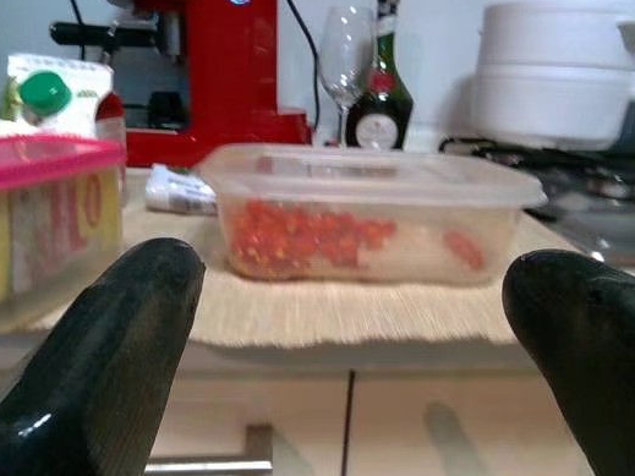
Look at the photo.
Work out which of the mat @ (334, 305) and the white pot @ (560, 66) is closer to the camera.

The mat.

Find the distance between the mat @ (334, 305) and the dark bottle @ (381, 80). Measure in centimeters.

49.4 centimetres.

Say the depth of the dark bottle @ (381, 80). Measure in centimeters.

66.7 centimetres.

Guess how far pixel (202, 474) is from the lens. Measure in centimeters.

26.3 centimetres.

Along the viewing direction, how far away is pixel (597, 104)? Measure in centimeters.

57.3 centimetres.

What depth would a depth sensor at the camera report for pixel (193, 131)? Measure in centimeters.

56.9 centimetres.

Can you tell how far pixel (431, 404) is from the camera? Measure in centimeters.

29.1 centimetres.

